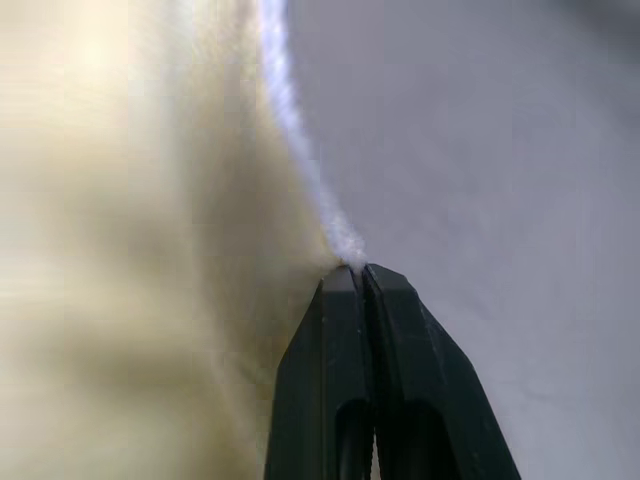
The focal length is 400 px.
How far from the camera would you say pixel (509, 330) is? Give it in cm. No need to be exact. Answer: roughly 15 cm
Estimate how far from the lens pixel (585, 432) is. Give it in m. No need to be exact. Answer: roughly 0.13 m
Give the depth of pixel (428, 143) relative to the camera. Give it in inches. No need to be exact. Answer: roughly 7 in
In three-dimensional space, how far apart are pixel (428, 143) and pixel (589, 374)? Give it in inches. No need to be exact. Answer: roughly 5 in
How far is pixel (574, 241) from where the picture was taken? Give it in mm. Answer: roughly 177 mm
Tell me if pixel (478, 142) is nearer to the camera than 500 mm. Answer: yes
